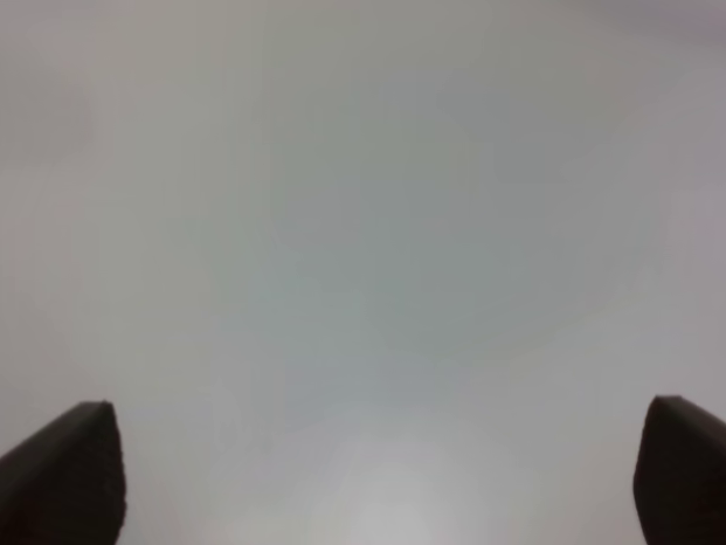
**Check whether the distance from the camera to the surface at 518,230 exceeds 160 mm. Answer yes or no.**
yes

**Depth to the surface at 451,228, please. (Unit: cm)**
22.2 cm

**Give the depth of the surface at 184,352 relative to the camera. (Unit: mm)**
218 mm

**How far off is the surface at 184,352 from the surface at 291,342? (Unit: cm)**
3.3 cm

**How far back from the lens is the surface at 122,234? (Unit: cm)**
20.4 cm

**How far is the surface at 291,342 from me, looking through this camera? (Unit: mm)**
223 mm

